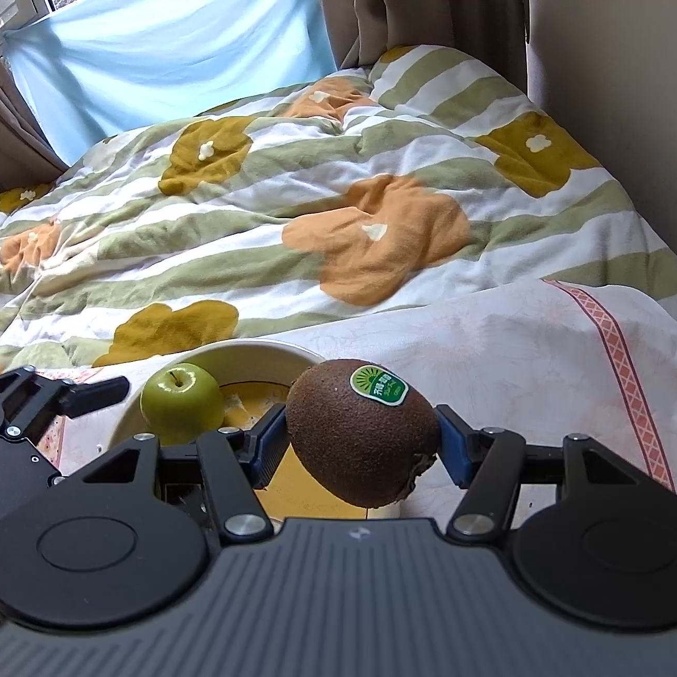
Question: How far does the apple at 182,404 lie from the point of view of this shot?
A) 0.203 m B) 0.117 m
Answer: A

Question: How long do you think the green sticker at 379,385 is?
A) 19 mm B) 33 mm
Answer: A

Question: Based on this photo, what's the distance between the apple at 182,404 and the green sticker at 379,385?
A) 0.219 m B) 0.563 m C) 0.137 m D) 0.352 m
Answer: C

